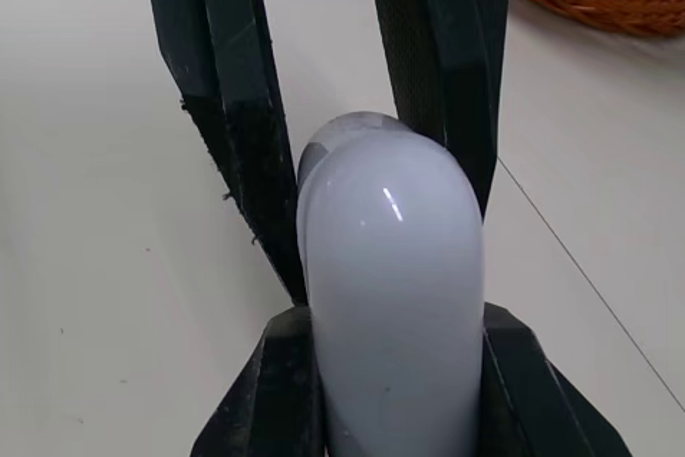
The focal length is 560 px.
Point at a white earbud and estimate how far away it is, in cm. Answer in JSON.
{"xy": [388, 213], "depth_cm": 6.3}
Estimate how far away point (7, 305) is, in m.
0.20
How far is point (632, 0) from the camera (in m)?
0.38
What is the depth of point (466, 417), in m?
0.07
